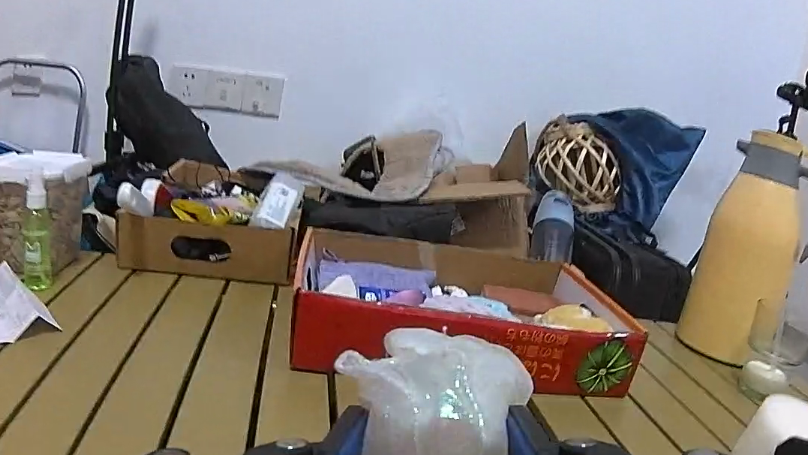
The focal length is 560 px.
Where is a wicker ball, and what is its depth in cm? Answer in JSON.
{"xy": [572, 158], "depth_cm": 114.2}
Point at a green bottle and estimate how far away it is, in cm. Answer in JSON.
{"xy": [38, 270], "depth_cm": 48.1}
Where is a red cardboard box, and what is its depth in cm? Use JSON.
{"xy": [563, 362], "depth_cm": 49.6}
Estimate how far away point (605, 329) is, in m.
0.539
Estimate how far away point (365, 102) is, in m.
1.170
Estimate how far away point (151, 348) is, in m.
0.442
